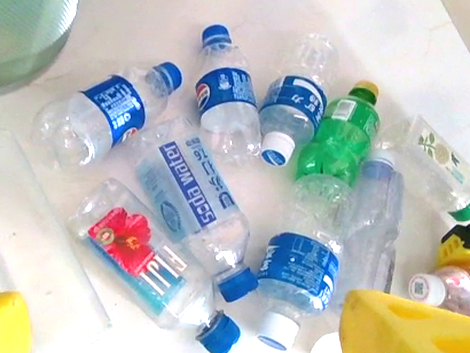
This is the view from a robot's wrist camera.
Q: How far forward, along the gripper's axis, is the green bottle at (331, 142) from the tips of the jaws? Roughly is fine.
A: 14 in
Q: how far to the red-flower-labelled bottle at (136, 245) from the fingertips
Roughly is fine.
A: 10 in
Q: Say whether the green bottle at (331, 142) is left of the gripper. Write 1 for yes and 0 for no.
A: 0
